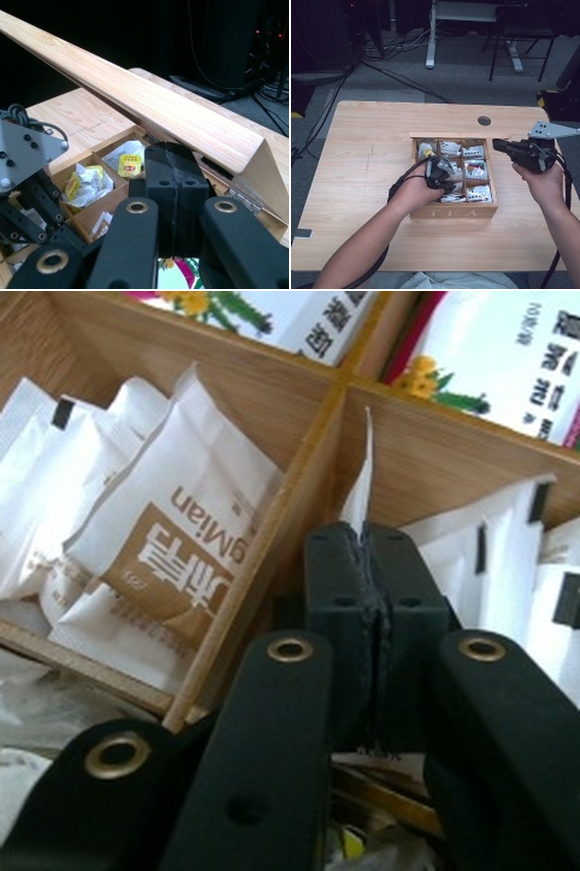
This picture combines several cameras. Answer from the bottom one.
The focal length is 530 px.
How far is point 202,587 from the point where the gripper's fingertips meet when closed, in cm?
3.0

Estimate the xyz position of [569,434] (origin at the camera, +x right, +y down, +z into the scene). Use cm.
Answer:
(6.6, -3.5, 12.0)

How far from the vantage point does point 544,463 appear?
0.099 m

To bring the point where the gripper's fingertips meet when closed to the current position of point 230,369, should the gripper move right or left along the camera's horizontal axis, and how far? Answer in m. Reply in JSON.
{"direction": "left", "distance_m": 0.023}

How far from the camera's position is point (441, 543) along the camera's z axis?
4.58 inches

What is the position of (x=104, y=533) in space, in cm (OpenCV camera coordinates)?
(-3.4, -0.9, 9.8)

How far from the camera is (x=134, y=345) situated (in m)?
0.118

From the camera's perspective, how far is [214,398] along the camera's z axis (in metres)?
0.121

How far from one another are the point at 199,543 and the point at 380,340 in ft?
0.202

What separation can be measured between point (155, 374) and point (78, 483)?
0.032m

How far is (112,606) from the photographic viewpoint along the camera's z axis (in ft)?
0.343

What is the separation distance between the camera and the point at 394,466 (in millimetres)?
116

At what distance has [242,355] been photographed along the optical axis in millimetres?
108

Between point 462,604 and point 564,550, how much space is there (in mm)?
21

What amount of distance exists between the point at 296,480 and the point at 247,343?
0.108 feet

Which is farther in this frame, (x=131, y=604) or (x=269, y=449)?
(x=269, y=449)

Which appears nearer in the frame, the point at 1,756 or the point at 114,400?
the point at 1,756

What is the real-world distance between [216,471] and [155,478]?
16 mm

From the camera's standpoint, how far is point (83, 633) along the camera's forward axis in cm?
10.2

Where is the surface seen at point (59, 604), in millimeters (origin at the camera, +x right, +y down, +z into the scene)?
(-45, 5, 106)

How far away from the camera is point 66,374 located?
0.414 feet

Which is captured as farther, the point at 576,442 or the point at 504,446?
the point at 576,442

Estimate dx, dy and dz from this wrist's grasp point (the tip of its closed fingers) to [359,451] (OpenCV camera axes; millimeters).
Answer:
(5, -24, 8)

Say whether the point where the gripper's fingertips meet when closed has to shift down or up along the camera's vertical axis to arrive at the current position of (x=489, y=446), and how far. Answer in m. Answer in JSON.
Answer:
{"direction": "up", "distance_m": 0.022}
